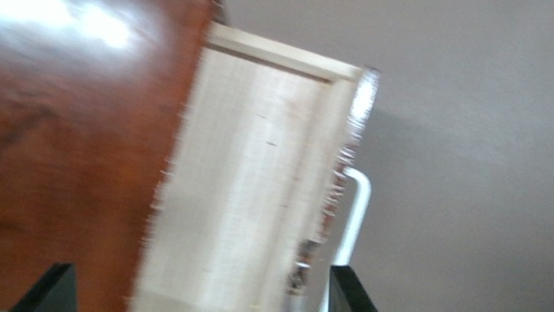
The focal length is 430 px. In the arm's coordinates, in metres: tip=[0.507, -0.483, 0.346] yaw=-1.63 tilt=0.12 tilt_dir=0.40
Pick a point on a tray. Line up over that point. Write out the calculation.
Tray: at (237, 220)
Spot straight below the gripper: (232, 196)
Offset right in the image ≈ 0.004 m
Offset up in the image ≈ -0.022 m
Image right, in the arm's axes = (cos(yaw), sin(yaw)) = (cos(-1.63), sin(-1.63)) = (-0.059, -0.998)
Image up, in the arm's axes = (-sin(yaw), cos(yaw)) = (0.998, -0.059)
Move = offset right · image right + offset up · image up = 0.004 · (-0.059, -0.998) + (-0.022) · (0.998, -0.059) = (-0.022, -0.003) m
Goal = tip + move = (0.507, -0.483) + (-0.022, -0.003) = (0.485, -0.486) m
Length of the move = √((-0.022)² + (-0.003)²) = 0.022 m
Already lined up (within 0.02 m)? 0.022 ≥ 0.02, so no
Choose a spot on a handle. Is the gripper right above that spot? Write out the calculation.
Handle: at (348, 242)
Spot straight below the gripper: (232, 196)
Offset right in the image ≈ 0.132 m
Offset up in the image ≈ -0.075 m
Image right, in the arm's axes = (cos(yaw), sin(yaw)) = (cos(-1.63), sin(-1.63)) = (-0.059, -0.998)
Image up, in the arm's axes = (-sin(yaw), cos(yaw)) = (0.998, -0.059)
Move = offset right · image right + offset up · image up = 0.132 · (-0.059, -0.998) + (-0.075) · (0.998, -0.059) = (-0.083, -0.127) m
Goal = tip + move = (0.507, -0.483) + (-0.083, -0.127) = (0.424, -0.610) m
Length of the move = √((-0.083)² + (-0.127)²) = 0.152 m
Lined up (within 0.02 m)? 0.152 ≥ 0.02, so no
